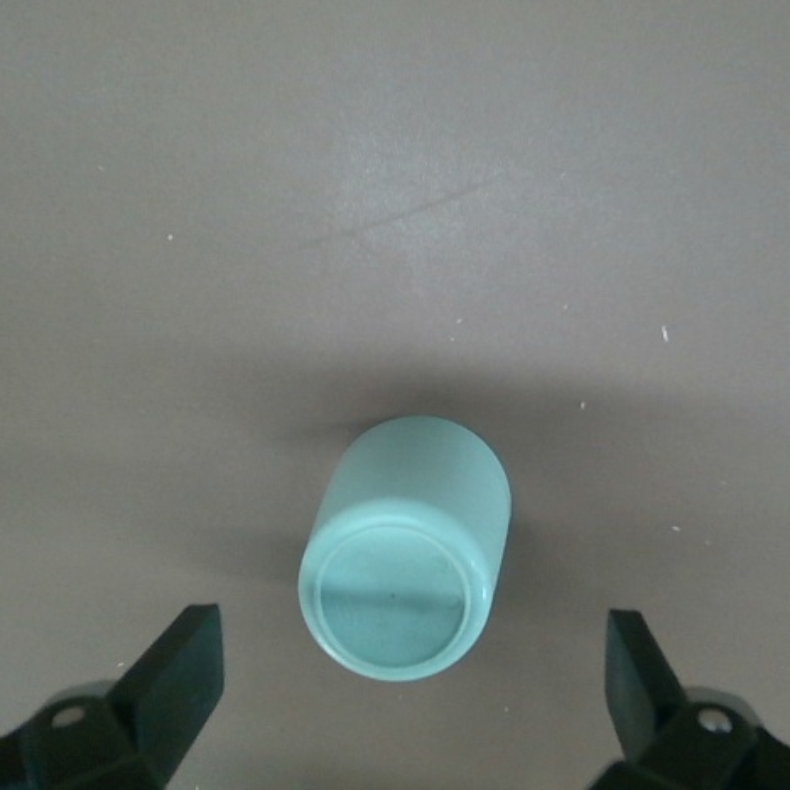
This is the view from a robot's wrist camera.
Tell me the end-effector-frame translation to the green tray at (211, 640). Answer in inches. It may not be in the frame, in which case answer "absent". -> absent
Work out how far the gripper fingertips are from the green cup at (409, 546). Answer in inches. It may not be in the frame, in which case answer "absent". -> 1.0 in
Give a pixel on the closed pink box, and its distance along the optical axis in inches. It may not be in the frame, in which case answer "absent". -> absent
